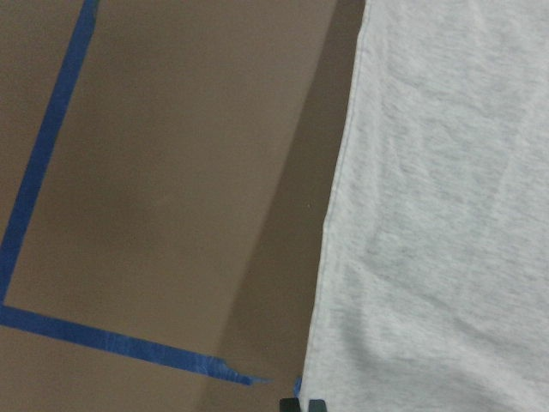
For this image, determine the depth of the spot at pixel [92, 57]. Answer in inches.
8.4 inches
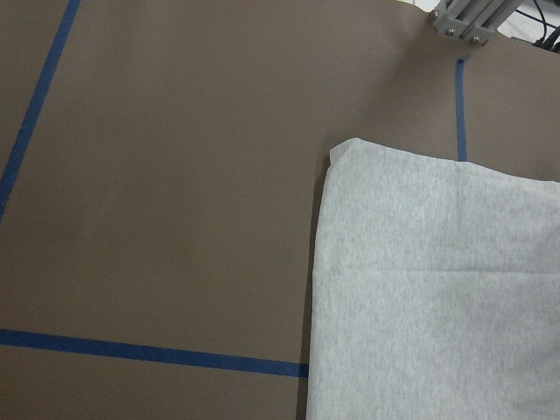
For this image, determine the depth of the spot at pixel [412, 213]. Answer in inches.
14.7 inches
